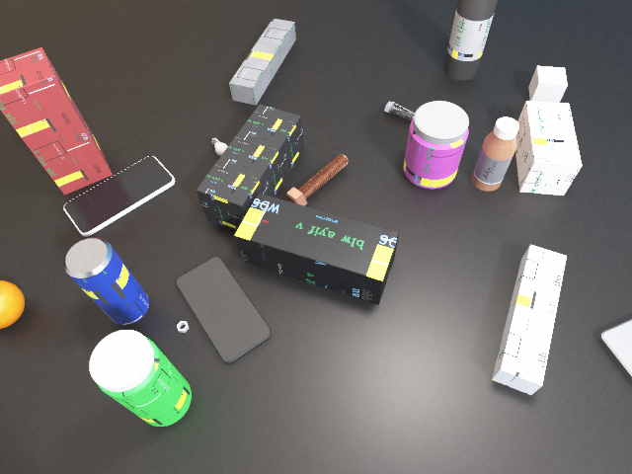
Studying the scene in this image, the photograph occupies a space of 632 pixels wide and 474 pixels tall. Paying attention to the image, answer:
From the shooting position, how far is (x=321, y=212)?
24.80 inches

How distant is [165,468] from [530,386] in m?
0.41

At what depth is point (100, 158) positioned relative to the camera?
737 millimetres

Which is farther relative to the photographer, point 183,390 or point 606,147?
point 606,147

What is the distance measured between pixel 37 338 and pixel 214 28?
68.4 centimetres

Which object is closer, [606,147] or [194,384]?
[194,384]

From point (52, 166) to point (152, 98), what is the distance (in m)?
0.24

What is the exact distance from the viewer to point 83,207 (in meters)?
0.73

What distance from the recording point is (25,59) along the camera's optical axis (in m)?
0.63

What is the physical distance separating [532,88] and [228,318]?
2.078 ft

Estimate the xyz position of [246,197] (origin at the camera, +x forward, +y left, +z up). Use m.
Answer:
(0.643, 0.093, 0.052)

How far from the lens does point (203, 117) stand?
839 millimetres

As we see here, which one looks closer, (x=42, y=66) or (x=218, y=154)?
(x=42, y=66)

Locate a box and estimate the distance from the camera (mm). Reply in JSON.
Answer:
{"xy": [263, 61], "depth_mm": 856}

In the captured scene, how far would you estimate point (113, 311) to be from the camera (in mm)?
586

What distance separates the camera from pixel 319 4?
1.02m

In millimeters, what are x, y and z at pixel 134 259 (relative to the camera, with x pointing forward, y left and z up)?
(681, 257, -31)

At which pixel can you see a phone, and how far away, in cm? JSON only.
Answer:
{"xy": [118, 196], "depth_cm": 73.7}

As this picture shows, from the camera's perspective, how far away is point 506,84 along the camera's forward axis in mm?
855
